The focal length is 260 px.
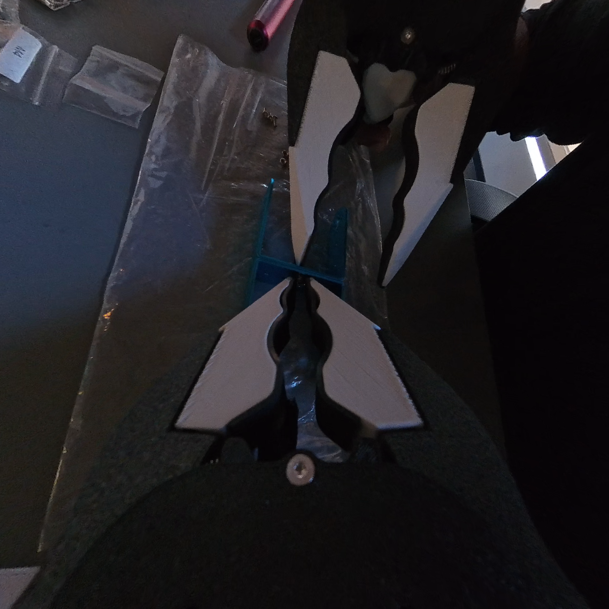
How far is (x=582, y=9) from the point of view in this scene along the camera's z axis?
23.7 centimetres

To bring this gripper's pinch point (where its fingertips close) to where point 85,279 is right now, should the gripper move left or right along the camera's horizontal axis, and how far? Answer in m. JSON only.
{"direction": "left", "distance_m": 0.111}

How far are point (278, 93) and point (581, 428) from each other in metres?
0.347

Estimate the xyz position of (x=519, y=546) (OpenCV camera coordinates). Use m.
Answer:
(0.038, 0.043, 0.045)

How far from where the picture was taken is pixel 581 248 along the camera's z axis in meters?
0.201

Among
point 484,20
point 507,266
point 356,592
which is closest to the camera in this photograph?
point 356,592

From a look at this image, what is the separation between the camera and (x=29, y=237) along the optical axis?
0.126 metres

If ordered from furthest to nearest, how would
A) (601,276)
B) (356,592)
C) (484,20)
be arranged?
(601,276) → (484,20) → (356,592)

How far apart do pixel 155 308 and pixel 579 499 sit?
297 mm

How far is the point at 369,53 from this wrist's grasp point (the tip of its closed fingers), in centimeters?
11.2

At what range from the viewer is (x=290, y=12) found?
0.883 ft

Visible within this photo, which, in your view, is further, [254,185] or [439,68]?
[254,185]

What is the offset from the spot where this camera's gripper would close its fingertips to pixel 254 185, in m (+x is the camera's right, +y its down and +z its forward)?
(-0.036, -0.072, 0.033)

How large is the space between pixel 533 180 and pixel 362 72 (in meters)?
2.185

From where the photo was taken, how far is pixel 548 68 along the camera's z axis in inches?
10.36

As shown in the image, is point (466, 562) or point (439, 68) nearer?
point (466, 562)

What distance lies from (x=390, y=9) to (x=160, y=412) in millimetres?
174

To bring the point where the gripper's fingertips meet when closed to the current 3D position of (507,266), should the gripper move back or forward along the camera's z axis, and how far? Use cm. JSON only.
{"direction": "forward", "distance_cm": 9.8}

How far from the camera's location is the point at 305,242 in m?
0.145

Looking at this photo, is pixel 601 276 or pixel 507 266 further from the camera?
pixel 507 266

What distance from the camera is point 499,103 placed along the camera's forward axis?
0.119m

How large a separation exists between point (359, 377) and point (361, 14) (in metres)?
0.149

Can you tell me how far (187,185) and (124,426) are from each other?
0.152 meters

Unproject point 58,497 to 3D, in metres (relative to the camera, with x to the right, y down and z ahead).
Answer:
(-0.099, 0.078, 0.103)

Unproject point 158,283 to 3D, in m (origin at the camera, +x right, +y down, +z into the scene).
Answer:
(-0.081, -0.012, 0.141)

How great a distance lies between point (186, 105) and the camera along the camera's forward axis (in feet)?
0.605

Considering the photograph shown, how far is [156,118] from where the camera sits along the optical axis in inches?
6.77
